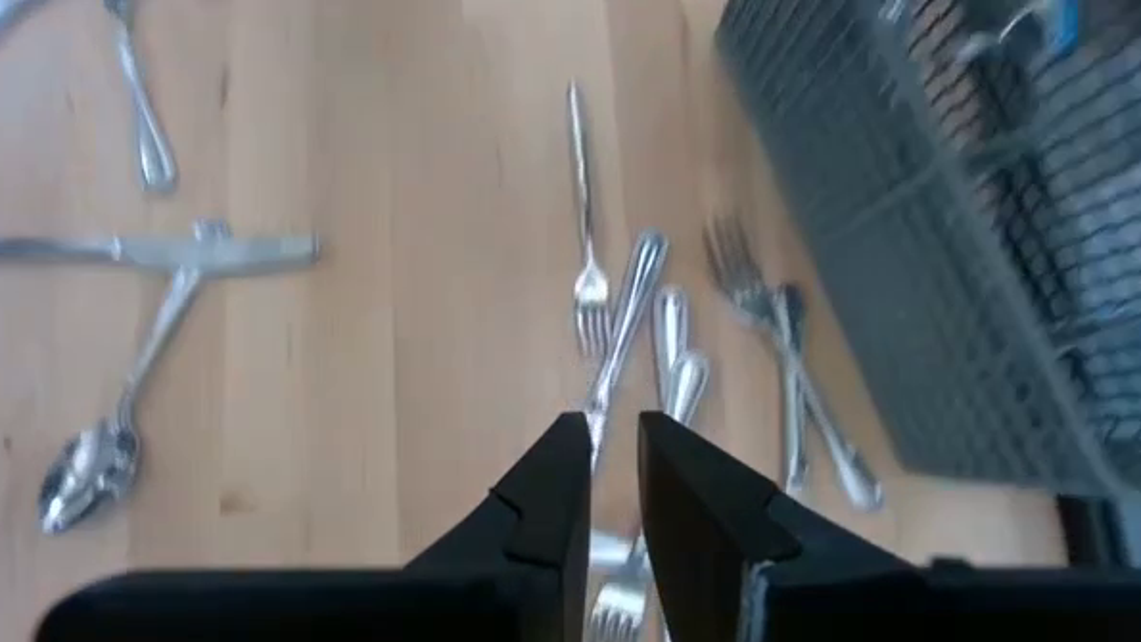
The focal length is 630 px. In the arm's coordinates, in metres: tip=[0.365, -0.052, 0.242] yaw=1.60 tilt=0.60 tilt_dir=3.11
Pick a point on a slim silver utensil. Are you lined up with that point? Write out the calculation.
Slim silver utensil: at (591, 309)
Going straight down, the gripper lands at: (555, 477)
Offset right in the image ≈ 0.021 m
Offset up in the image ≈ 0.095 m
Image right, in the arm's axes = (cos(yaw), sin(yaw)) = (cos(1.60), sin(1.60)) = (-0.029, 1.000)
Image up, in the arm's axes = (-sin(yaw), cos(yaw)) = (-1.000, -0.029)
Move = offset right × image right + offset up × image up = 0.021 × (-0.029, 1.000) + 0.095 × (-1.000, -0.029) = (-0.096, 0.018) m
Goal = tip + move = (0.365, -0.052) + (-0.096, 0.018) = (0.269, -0.034) m
Length of the move = √((-0.096)² + 0.018²) = 0.098 m
Lined up (within 0.02 m)? 0.098 ≥ 0.02, so no
